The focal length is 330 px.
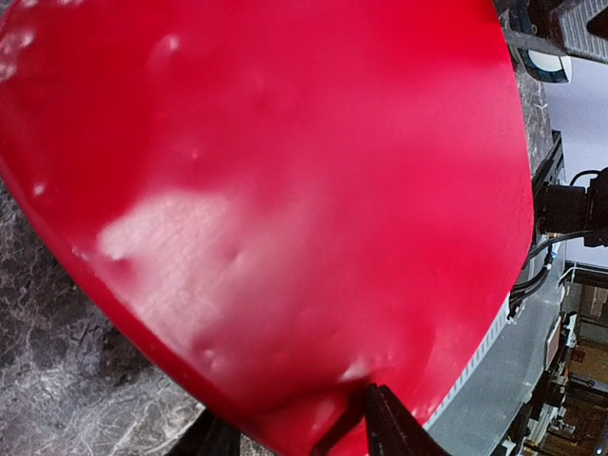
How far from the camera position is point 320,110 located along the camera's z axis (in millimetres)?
69

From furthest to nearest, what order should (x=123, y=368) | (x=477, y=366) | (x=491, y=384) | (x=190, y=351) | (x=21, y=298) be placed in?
(x=491, y=384) > (x=477, y=366) > (x=123, y=368) > (x=21, y=298) > (x=190, y=351)

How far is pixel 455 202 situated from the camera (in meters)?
0.101

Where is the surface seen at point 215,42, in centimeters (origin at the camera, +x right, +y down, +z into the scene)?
(-1.6, -3.6, 5.5)

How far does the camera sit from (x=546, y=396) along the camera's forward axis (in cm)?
248.8

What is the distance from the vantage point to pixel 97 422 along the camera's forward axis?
0.339ft

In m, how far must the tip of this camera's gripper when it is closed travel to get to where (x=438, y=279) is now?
0.059

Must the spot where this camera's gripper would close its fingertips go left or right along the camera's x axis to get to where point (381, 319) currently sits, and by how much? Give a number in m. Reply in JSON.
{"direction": "right", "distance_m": 0.021}

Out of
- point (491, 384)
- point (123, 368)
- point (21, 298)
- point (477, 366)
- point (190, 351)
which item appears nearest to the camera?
point (190, 351)

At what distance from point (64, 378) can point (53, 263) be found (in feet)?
0.152

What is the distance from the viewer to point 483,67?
0.104 m

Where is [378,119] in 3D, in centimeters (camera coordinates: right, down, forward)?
(2.1, -2.8, 7.8)

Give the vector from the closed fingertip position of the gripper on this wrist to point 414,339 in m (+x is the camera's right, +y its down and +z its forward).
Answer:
(0.037, -0.018, 0.006)

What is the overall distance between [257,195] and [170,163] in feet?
0.059

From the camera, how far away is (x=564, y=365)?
2.508 m

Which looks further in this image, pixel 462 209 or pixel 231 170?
pixel 462 209

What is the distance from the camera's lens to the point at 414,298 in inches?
3.73

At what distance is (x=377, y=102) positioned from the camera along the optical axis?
77 mm

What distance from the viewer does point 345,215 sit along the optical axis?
0.246 feet

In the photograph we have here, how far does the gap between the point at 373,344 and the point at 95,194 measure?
0.255 ft

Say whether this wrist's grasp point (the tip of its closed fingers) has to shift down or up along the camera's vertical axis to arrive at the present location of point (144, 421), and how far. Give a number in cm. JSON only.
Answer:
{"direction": "down", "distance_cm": 3.0}

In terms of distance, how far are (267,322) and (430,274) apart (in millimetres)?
59

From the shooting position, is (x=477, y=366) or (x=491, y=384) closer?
(x=477, y=366)

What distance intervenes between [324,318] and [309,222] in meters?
0.023

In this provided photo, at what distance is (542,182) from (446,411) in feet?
1.005

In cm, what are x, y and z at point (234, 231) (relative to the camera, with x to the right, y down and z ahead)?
(-1.2, 0.0, 6.1)
